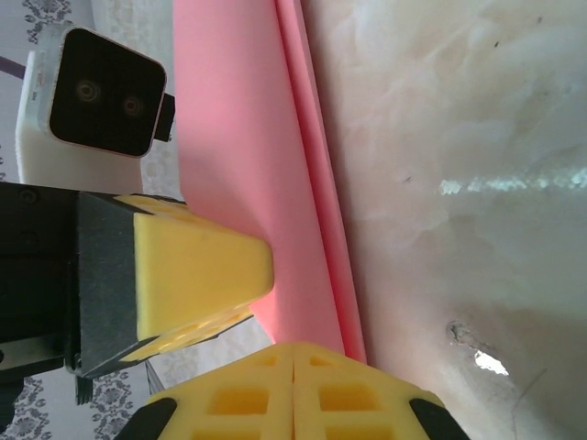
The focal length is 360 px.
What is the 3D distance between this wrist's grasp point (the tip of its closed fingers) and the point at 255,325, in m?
0.112

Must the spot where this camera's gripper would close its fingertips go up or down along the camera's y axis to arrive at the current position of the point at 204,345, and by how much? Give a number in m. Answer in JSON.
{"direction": "down", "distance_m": 0.064}

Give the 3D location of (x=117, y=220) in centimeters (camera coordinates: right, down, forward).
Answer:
(-4.5, -0.1, 9.2)

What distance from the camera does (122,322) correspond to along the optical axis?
0.284 feet

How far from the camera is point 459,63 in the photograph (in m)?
0.082

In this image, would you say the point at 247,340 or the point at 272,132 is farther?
the point at 247,340

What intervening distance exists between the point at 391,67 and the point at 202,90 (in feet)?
0.185

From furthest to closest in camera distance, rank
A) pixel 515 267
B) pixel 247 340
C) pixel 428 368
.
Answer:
pixel 247 340
pixel 428 368
pixel 515 267

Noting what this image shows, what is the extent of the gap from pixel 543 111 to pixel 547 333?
0.045 meters

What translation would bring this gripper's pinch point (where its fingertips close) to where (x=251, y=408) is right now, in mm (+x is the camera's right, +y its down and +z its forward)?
(-9, 1, -23)

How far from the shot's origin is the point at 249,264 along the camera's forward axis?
95 millimetres

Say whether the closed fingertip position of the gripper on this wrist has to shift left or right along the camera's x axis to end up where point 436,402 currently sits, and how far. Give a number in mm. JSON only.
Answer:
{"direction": "right", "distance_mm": 24}

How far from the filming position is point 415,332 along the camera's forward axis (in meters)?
0.104

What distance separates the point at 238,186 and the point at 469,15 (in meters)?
0.070

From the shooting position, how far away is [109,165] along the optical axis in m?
0.137

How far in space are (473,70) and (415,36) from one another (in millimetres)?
20

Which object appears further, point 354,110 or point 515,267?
point 354,110

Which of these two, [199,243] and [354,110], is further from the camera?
[354,110]

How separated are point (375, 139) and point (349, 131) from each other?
0.012 meters

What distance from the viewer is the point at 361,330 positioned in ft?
0.405

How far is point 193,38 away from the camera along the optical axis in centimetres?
11.2

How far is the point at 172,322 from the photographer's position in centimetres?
8.5

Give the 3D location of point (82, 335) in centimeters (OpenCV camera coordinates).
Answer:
(-5.8, 3.1, 9.7)

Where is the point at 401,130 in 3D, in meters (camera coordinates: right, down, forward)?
(0.029, -0.025, 0.098)

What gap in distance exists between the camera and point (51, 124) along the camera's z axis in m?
0.119

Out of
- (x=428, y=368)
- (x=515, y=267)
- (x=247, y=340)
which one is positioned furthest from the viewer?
(x=247, y=340)

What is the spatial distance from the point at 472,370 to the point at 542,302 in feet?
0.088
